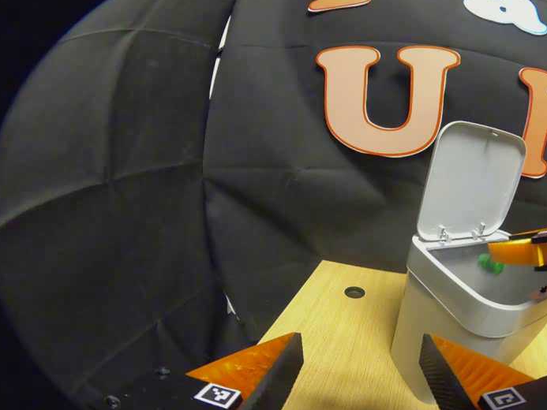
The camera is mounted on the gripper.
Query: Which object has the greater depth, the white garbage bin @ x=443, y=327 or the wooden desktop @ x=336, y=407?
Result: The wooden desktop.
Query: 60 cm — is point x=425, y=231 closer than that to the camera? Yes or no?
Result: Yes.
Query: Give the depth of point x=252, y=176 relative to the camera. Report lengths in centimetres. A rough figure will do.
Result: 70 cm.
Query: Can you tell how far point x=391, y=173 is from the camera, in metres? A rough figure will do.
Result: 0.57 m.
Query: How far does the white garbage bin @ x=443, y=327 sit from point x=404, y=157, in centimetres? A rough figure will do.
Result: 45 cm.
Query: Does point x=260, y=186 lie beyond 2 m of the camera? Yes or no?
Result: No.
